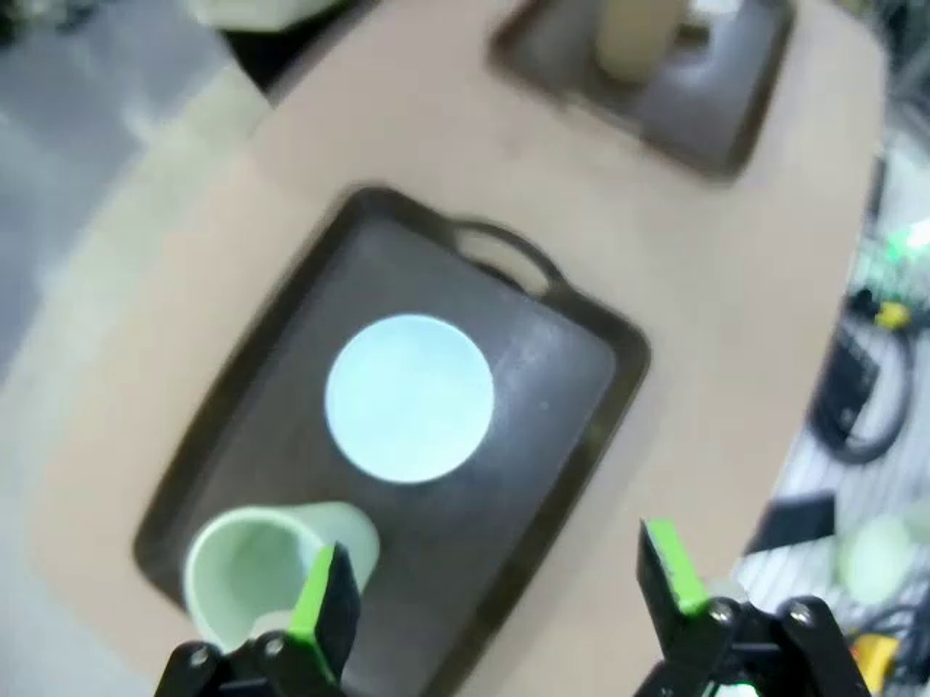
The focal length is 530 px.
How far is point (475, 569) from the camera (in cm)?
38.4
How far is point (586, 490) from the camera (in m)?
0.397
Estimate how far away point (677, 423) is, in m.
0.406
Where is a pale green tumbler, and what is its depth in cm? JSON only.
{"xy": [263, 568], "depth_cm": 31.2}
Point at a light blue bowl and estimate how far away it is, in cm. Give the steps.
Location: (410, 397)
Opposite edges: (324, 398), (494, 398)
Size in the image = 494 - 324 = 170 px
Real size ≈ 11.6 cm
Distance = focal length × real size / size in the image = 530 × 11.6 / 170 = 36.2 cm
